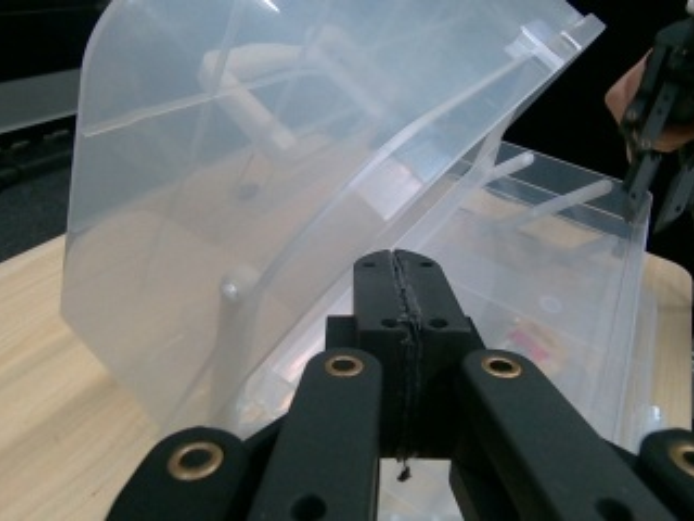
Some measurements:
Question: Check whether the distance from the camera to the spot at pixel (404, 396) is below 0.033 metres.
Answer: nope

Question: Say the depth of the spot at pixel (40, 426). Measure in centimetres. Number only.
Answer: 32.6

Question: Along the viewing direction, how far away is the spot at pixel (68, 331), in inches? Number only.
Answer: 15.6

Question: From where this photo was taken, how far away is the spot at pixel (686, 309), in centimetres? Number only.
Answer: 51.0

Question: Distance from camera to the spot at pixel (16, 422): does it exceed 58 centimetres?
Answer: nope

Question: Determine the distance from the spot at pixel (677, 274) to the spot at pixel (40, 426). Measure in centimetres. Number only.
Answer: 66.1

